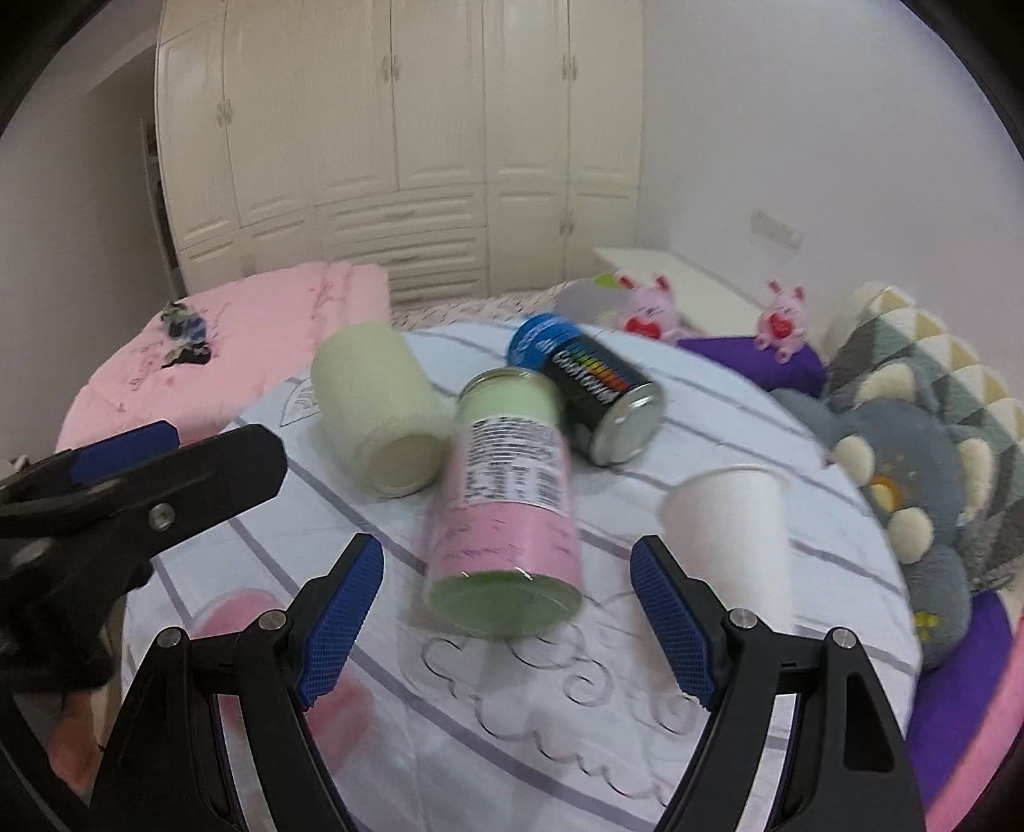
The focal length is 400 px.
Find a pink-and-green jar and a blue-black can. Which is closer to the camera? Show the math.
Pink-and-green jar: pixel (506, 512), depth ≈ 15.3 cm
Blue-black can: pixel (589, 391), depth ≈ 23.3 cm
Comparison: 15.3 < 23.3
Closer: pink-and-green jar
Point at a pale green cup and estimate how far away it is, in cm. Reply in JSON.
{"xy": [378, 410], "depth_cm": 20.9}
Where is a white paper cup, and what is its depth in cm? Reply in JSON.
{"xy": [730, 532], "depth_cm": 14.6}
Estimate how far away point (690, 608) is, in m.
0.078
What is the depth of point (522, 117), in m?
1.338
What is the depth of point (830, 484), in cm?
23.2
